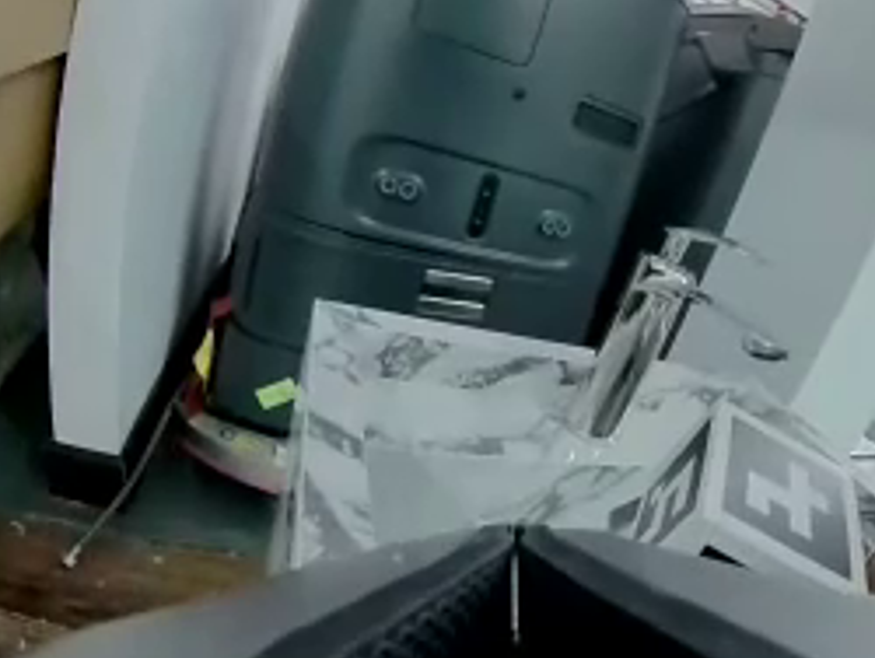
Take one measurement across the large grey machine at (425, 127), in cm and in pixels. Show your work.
Real span ≈ 51.7 cm
Edges: (286, 77), (632, 201)
Span in the image = √((632 - 286)² + (201 - 77)²) = 368 px
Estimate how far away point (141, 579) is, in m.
0.549
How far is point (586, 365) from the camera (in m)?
0.427
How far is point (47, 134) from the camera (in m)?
0.453
